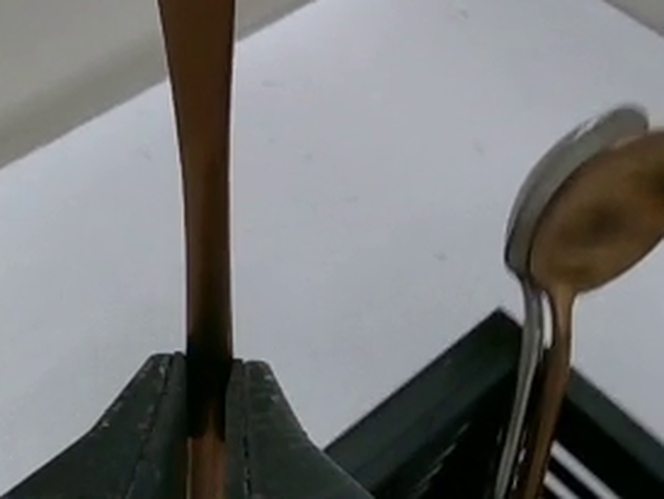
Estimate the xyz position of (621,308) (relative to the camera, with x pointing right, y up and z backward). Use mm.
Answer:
(136, -28, -464)

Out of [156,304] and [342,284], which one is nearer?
[156,304]

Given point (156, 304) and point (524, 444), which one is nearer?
point (524, 444)

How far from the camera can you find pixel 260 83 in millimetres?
511

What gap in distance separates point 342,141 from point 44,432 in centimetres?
22.2

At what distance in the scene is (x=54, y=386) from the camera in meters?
0.368

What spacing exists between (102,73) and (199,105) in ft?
1.166

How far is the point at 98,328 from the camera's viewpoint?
0.391 meters

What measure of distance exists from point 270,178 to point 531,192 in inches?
9.74

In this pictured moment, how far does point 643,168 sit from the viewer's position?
0.232 m

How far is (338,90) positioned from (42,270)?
199 millimetres

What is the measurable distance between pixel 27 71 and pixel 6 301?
112 millimetres

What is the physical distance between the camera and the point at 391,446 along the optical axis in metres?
0.236

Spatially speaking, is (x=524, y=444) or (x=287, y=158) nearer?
(x=524, y=444)

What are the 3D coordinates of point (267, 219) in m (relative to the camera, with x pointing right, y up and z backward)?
(-0.031, 0.014, -0.450)

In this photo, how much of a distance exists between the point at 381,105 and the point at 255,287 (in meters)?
0.150

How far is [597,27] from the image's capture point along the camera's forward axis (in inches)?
24.21

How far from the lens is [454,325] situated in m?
0.434

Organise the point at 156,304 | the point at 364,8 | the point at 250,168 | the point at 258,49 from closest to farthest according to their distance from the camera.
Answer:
the point at 156,304 → the point at 250,168 → the point at 258,49 → the point at 364,8

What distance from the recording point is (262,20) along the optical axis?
0.568 m

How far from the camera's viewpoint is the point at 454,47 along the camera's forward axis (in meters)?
0.569

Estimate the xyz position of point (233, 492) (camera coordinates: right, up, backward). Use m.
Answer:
(-0.009, -0.023, -0.090)

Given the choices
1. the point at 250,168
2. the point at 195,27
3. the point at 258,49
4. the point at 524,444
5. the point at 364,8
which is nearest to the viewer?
the point at 195,27
